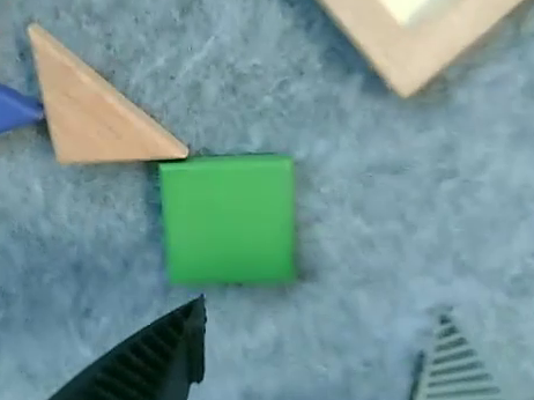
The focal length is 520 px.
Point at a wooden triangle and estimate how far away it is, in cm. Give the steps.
Pixel: (91, 117)
Opposite edges: (55, 155), (112, 85)
Span in pixels = √((112 - 55)² + (155 - 85)²) = 90 px
Physical span ≈ 2.4 cm
Depth = focal length · physical span / span in pixels = 520 · 2.4 / 90 = 13.9 cm
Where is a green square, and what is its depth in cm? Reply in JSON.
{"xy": [227, 219], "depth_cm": 14.0}
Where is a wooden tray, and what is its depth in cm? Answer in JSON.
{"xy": [409, 59], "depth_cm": 12.2}
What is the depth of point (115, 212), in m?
0.152
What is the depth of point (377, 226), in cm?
14.8
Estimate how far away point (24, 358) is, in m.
0.174
